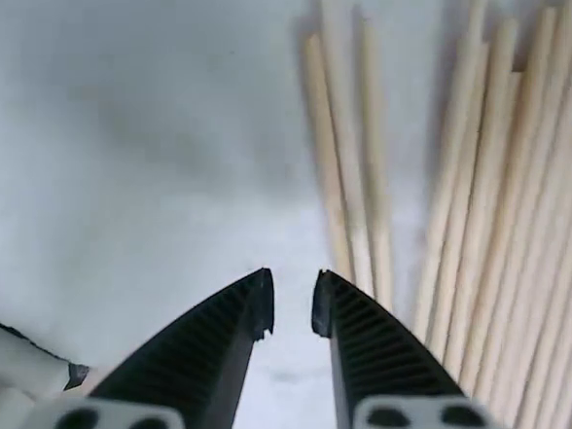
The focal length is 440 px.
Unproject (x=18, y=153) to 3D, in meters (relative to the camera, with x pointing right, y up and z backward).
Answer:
(-0.098, 0.022, -0.160)

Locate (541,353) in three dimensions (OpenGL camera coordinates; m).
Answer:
(0.125, -0.068, -0.221)

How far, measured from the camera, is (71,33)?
0.144 m

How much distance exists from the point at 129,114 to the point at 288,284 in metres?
0.097

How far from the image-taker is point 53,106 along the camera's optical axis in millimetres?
153

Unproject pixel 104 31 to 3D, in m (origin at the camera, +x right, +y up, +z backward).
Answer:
(-0.060, 0.061, -0.145)

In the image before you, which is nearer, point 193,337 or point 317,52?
point 193,337

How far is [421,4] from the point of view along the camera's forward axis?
15.2 cm

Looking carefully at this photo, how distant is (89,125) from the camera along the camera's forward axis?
0.157 meters

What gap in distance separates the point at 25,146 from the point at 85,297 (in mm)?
69

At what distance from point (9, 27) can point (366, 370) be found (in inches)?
5.94

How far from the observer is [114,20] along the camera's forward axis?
145 millimetres

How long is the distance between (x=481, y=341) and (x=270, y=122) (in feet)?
0.483

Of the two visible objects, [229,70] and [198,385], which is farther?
[229,70]

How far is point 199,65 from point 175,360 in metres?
0.102

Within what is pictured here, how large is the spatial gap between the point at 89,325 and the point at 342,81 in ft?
0.494

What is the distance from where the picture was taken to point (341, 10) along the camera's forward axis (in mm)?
150

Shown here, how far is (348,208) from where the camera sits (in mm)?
184

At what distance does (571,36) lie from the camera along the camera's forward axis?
160 millimetres

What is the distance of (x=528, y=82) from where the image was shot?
16.5 cm
